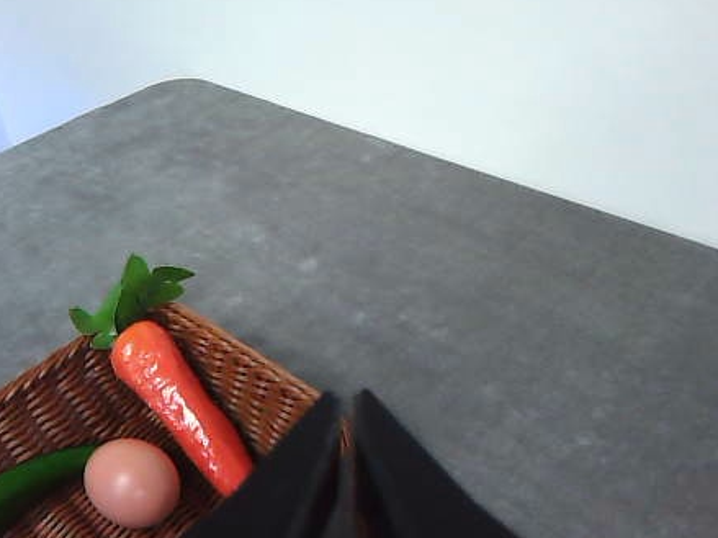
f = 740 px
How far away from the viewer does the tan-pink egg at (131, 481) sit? 39.9 centimeters
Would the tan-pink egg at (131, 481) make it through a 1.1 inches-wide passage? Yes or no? no
